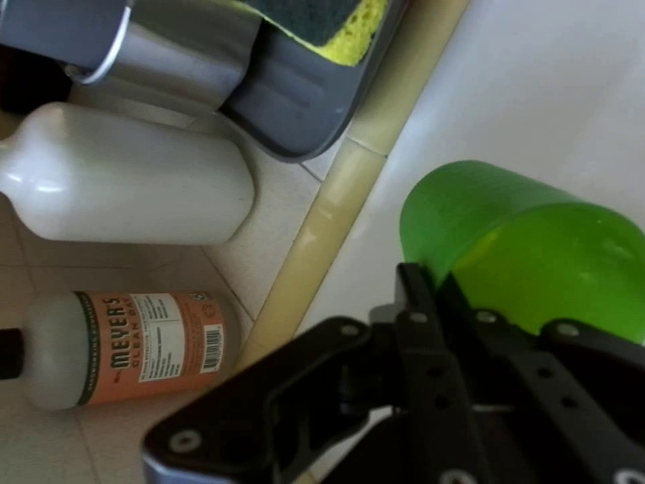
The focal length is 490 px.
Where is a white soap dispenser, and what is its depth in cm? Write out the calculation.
Pixel: (107, 177)
Endpoints: (61, 240), (91, 109)
Span in the image = sqrt((91 - 61)^2 + (240 - 109)^2) = 134 px
Actual span: about 7.7 cm
Depth = focal length * actual span / span in the image = 490 * 7.7 / 134 = 28.2 cm
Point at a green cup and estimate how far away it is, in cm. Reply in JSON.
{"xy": [549, 259], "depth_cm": 18.9}
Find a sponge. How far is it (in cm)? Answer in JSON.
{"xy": [331, 25], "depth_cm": 19.7}
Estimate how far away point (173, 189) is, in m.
0.301
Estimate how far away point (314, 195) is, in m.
0.305
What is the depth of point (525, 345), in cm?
11.2
